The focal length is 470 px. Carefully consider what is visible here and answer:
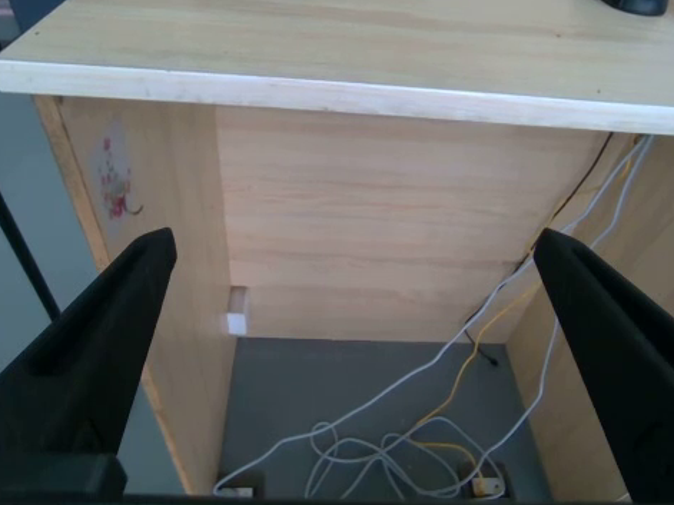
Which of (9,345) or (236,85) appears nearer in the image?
(236,85)

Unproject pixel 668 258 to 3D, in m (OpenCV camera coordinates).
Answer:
(0.534, 0.010, 0.765)

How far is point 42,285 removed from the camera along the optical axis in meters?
0.91

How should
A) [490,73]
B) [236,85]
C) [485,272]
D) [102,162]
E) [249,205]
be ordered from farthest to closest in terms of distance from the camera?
[485,272] > [249,205] > [102,162] > [490,73] > [236,85]

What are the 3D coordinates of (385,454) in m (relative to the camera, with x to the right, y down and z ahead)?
(0.111, 0.463, 1.059)

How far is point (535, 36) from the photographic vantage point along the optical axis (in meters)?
0.34

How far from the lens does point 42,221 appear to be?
5.080ft

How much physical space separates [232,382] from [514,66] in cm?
100.1

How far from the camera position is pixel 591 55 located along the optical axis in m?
0.33

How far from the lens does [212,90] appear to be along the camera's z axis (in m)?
0.25

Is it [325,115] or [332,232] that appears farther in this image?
[332,232]

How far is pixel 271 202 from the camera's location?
0.92 metres

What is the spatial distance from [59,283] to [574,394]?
4.641 feet

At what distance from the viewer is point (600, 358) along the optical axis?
10.7 cm

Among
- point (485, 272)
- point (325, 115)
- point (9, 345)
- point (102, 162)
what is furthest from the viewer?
point (9, 345)

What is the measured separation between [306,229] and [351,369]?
41.1 centimetres

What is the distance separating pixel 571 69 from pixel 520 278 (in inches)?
34.04

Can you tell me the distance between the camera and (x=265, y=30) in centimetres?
29.6

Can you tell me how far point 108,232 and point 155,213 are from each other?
0.12 m

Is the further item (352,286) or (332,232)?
(352,286)

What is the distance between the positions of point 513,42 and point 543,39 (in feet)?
0.09

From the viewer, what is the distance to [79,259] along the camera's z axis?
145.2 cm

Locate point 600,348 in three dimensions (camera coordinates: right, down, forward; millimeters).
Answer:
(60, 22, 107)
